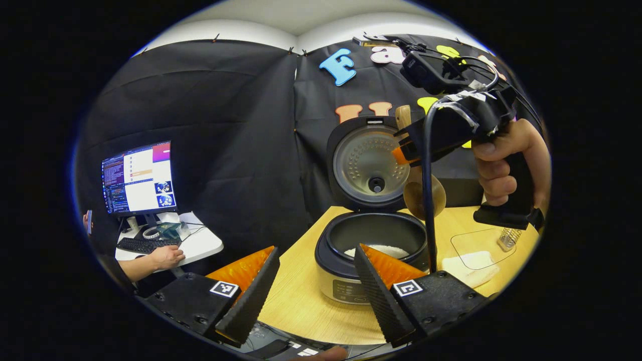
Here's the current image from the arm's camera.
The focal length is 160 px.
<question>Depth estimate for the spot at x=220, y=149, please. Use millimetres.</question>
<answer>About 694 millimeters from the camera.</answer>
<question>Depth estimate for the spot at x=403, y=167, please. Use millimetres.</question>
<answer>About 322 millimeters from the camera.</answer>
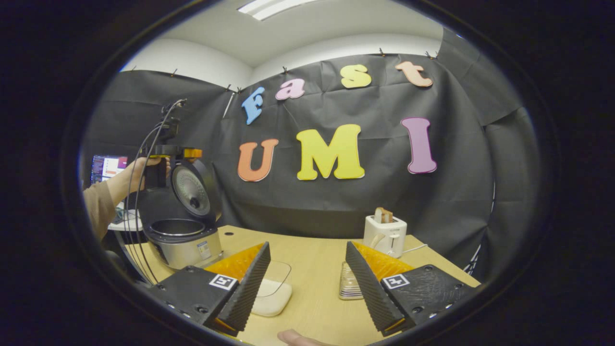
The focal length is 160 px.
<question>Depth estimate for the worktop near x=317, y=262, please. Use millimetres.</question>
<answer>About 501 millimeters from the camera.</answer>
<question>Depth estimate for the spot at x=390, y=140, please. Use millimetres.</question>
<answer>About 635 millimeters from the camera.</answer>
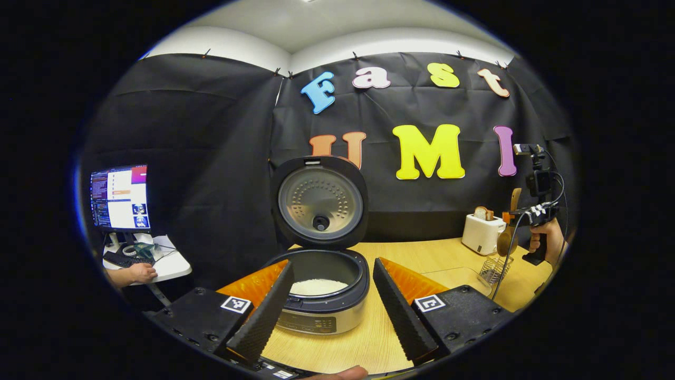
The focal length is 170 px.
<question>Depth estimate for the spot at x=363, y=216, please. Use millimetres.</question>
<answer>About 358 millimeters from the camera.</answer>
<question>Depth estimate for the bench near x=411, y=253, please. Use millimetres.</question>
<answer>About 596 millimeters from the camera.</answer>
